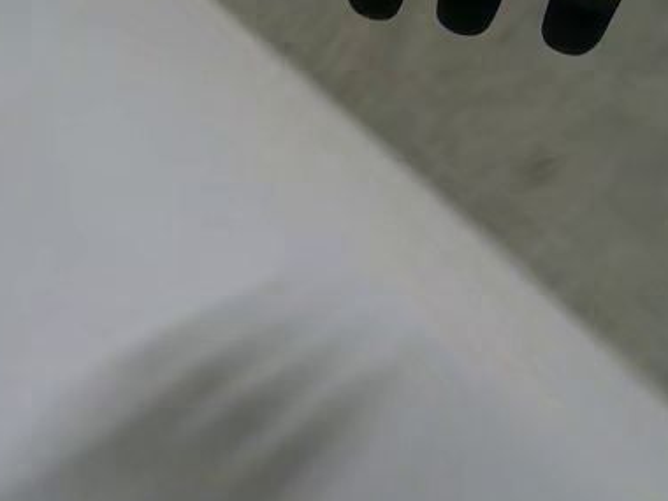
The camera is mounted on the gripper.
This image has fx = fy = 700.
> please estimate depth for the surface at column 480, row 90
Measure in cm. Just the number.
58.6
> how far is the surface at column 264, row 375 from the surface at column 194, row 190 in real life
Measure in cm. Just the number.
13.7
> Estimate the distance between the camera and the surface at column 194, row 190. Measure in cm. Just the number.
41.7
